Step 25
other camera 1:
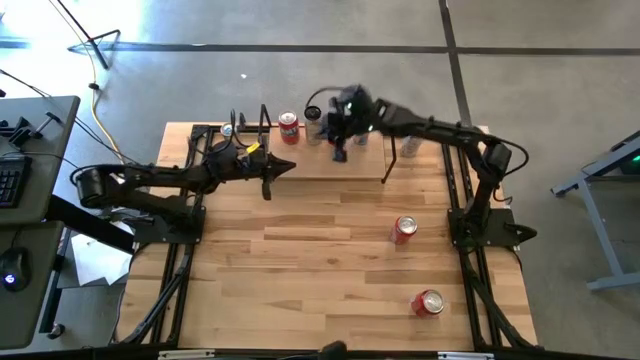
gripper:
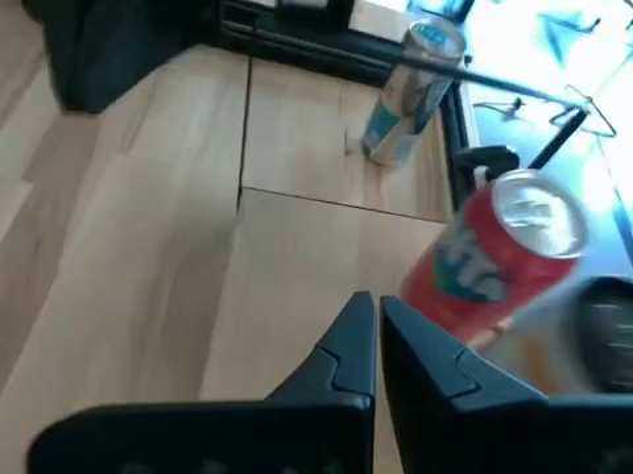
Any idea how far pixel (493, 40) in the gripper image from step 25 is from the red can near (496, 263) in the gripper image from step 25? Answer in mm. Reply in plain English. Between pixel (493, 40) in the gripper image from step 25 and the red can near (496, 263) in the gripper image from step 25, the distance is 2645 mm.
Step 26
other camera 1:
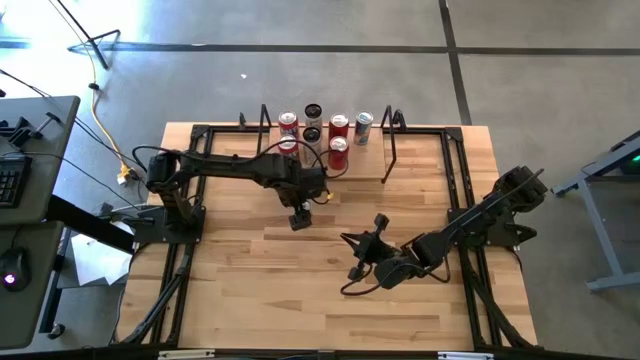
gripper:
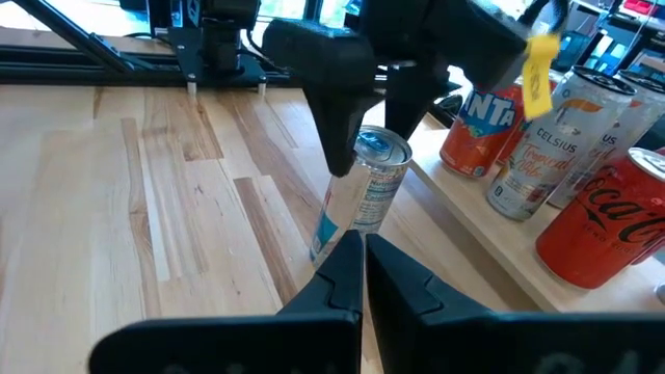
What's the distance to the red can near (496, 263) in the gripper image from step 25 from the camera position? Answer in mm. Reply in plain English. Judging by eye, the red can near (496, 263) in the gripper image from step 25 is 207 mm from the camera.
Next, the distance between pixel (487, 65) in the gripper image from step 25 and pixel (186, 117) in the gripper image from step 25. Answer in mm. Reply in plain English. A string stretched from pixel (487, 65) in the gripper image from step 25 to pixel (186, 117) in the gripper image from step 25 would measure 2249 mm.
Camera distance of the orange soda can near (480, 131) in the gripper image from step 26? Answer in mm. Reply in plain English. The camera sees the orange soda can near (480, 131) in the gripper image from step 26 at a depth of 374 mm.
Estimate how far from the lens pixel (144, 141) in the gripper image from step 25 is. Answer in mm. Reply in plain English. In camera coordinates, pixel (144, 141) in the gripper image from step 25 has a depth of 394 mm.
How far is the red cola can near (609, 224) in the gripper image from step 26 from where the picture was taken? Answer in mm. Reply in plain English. The red cola can near (609, 224) in the gripper image from step 26 sits 269 mm from the camera.
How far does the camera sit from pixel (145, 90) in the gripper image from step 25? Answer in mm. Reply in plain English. Relative to the camera, pixel (145, 90) in the gripper image from step 25 sits at a depth of 427 mm.
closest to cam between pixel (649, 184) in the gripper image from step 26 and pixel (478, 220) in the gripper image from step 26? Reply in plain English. The nearer to the camera, of pixel (649, 184) in the gripper image from step 26 and pixel (478, 220) in the gripper image from step 26, is pixel (649, 184) in the gripper image from step 26.
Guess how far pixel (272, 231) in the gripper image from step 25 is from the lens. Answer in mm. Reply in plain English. Judging by eye, pixel (272, 231) in the gripper image from step 25 is 317 mm from the camera.
